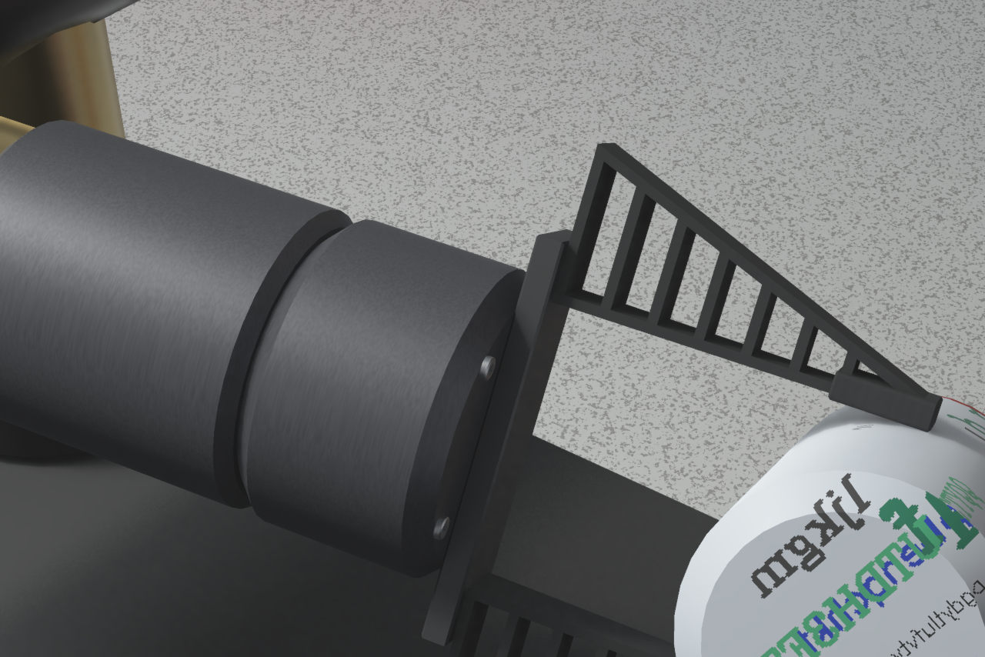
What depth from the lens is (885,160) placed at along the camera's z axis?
71.16 inches

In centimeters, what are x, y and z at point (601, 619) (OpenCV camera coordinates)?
(2.3, 6.1, 42.1)

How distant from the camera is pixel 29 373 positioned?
16.38 inches

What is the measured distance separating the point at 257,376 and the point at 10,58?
0.575ft

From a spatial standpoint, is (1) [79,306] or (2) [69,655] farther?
(2) [69,655]

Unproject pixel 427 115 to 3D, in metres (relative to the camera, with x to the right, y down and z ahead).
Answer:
(-0.061, -0.199, 1.874)

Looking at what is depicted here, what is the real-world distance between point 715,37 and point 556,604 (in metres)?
1.59

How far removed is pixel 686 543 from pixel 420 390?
20.5cm

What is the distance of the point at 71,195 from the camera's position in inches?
16.39

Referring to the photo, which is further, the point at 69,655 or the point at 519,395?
the point at 69,655

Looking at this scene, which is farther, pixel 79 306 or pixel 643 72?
pixel 643 72

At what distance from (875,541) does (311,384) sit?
11.9cm

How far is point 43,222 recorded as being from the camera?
0.41 metres

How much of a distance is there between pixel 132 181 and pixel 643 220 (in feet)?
0.35

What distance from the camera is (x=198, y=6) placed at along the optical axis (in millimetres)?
2024

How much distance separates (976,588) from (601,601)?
0.24 meters

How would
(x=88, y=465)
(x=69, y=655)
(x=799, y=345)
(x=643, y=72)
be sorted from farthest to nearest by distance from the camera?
(x=643, y=72) → (x=88, y=465) → (x=69, y=655) → (x=799, y=345)

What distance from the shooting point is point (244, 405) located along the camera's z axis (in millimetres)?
403

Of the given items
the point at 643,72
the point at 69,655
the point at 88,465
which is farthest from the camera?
the point at 643,72

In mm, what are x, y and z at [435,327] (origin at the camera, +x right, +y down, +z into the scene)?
(-11, 0, 394)

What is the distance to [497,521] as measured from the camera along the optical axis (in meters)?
0.42

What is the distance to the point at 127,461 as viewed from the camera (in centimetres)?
42.5

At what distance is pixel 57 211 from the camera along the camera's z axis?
0.41 meters
